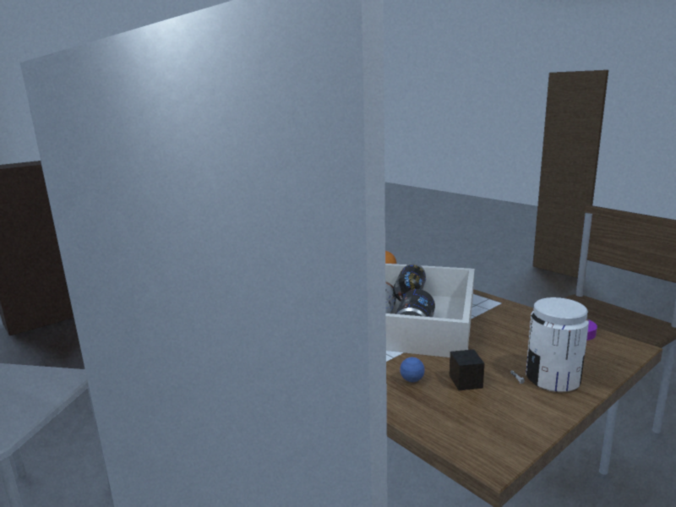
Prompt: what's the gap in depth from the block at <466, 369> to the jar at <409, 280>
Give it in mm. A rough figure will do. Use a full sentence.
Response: The camera's distance to the jar at <409, 280> is greater than its distance to the block at <466, 369> by 259 millimeters.

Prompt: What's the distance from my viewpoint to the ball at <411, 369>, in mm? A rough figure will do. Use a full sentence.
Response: The camera is separated from the ball at <411, 369> by 884 millimeters.

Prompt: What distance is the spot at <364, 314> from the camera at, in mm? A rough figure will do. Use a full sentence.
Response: The spot at <364, 314> sits 411 millimeters from the camera.

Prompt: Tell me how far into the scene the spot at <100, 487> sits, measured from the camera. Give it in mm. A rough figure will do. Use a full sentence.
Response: The spot at <100, 487> is at a depth of 1869 millimeters.

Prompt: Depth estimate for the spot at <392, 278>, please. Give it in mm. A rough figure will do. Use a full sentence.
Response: From where the picture was taken, the spot at <392, 278> is about 1275 millimeters away.

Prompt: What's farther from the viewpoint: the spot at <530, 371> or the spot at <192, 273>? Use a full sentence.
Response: Between the spot at <192, 273> and the spot at <530, 371>, the one that lies farther from the camera is the spot at <530, 371>.

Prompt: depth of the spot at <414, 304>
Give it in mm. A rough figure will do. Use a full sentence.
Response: The spot at <414, 304> sits 1033 millimeters from the camera.

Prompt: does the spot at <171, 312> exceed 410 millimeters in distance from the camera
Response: yes

